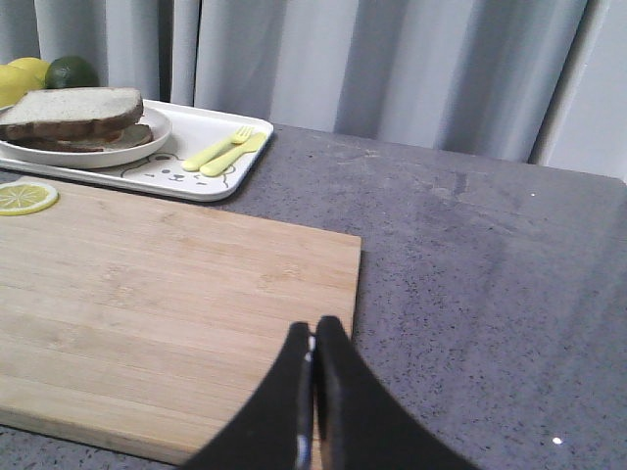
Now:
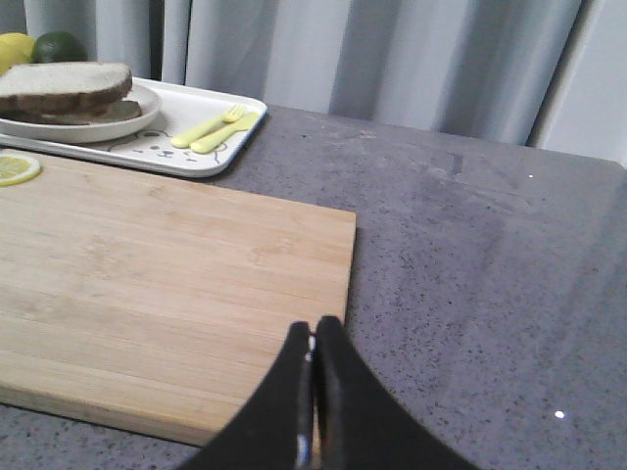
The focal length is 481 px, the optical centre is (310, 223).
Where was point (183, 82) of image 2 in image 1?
[192, 103]
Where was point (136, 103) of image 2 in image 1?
[147, 126]
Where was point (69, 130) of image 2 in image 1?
[83, 156]
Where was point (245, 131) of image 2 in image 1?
[253, 153]
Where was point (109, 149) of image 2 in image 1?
[122, 174]
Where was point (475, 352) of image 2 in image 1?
[476, 378]
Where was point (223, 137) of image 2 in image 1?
[232, 159]
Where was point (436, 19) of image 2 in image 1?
[439, 40]
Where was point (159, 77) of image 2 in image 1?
[168, 98]
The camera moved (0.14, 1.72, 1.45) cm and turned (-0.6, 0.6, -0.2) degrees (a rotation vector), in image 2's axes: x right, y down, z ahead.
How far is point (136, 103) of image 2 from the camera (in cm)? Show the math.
Same point in image 1: (147, 126)
Lens distortion: small
With the camera's turn undone = (147, 126) rotated by (0.6, -0.6, 0.2) degrees = (141, 120)
Shift in y = 120 - 103 = 17 px
Pixels from centre = 120 - 223 = -103 px
Depth = (focal length * move down - pixels from centre * move ahead) / shift = (481 * 1.72 - (-103) * 1.45) / 17 = (827.32 - (-149.35)) / 17 = 976.67 / 17 = 57.5 cm
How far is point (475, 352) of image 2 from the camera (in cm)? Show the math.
Same point in image 1: (476, 378)
Lens distortion: small
With the camera's turn undone = (476, 378) rotated by (0.6, -0.6, 0.2) degrees = (469, 372)
Shift in y = 372 - 352 = 20 px
Pixels from centre = 372 - 223 = 149 px
Depth = (focal length * move down - pixels from centre * move ahead) / shift = (481 * 1.72 - 149 * 1.45) / 20 = (827.32 - 216.05) / 20 = 611.27 / 20 = 30.6 cm
